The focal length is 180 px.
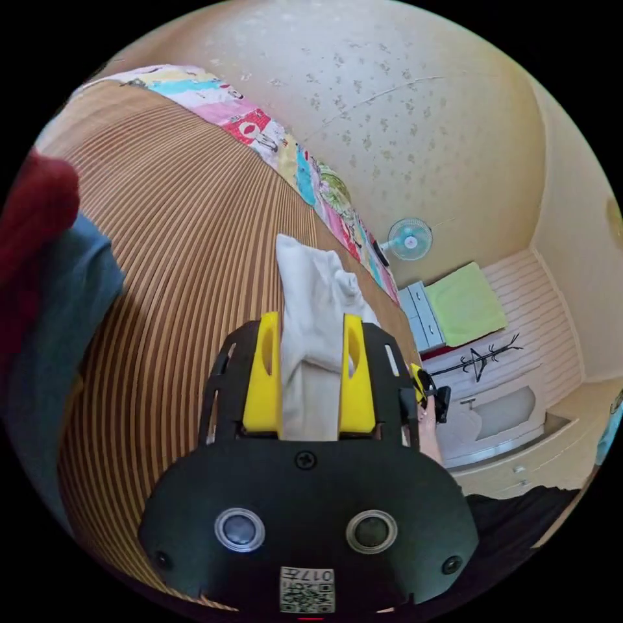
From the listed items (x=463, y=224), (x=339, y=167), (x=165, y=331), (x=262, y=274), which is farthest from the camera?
(x=463, y=224)

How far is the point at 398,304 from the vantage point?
122.2 centimetres

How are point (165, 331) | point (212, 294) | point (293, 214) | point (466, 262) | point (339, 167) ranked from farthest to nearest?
point (466, 262) → point (339, 167) → point (293, 214) → point (212, 294) → point (165, 331)

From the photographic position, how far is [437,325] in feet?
6.184

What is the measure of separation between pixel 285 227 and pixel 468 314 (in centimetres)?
242.7

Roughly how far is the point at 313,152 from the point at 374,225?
0.816 metres

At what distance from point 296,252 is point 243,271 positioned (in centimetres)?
10.5

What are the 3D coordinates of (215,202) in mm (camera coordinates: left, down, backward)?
(139, -162, -209)

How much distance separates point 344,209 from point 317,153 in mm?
463

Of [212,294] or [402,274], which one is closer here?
[212,294]

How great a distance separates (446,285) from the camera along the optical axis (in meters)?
2.028

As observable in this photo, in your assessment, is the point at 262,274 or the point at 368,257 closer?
the point at 262,274

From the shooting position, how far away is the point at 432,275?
214.1 centimetres

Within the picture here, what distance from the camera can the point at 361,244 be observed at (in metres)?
0.971

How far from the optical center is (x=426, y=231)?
3.766 feet

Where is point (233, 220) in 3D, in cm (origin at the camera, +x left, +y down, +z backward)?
(11.6, -14.1, -23.3)

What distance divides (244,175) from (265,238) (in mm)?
165

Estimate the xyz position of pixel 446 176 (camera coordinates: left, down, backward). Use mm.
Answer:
(-1068, -1118, -956)

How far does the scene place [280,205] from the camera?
36.1cm

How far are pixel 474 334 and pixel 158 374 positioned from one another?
2.583 metres

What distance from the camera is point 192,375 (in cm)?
13.3

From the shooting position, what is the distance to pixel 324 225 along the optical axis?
0.572 m

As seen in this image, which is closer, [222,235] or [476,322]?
[222,235]
